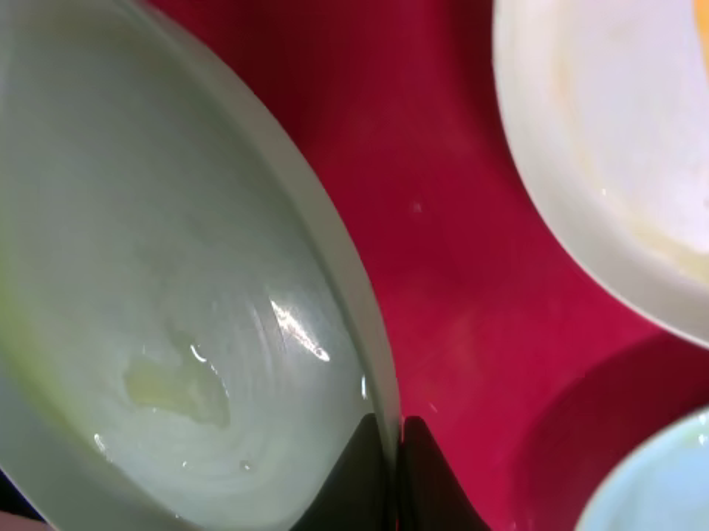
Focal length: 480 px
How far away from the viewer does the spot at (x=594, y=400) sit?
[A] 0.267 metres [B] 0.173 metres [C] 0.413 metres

B

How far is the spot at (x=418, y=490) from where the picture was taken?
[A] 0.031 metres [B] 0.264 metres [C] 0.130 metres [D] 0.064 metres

D

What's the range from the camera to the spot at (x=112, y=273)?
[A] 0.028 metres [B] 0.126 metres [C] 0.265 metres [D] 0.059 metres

B

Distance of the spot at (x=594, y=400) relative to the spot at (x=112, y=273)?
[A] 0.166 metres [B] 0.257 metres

A

